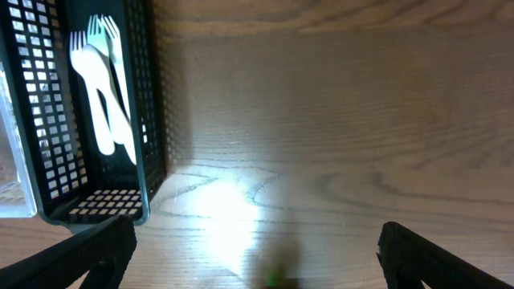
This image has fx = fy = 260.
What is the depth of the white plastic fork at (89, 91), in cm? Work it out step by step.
Physical size ≈ 15.6 cm
Opposite edges: (74, 32), (106, 154)
Size in the image = √((106 - 74)² + (154 - 32)²) = 126 px
Depth = focal length × physical size / size in the image = 260 × 15.6 / 126 = 32.2 cm
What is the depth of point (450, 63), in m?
0.308
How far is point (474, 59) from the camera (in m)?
0.305
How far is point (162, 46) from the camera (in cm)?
32.3
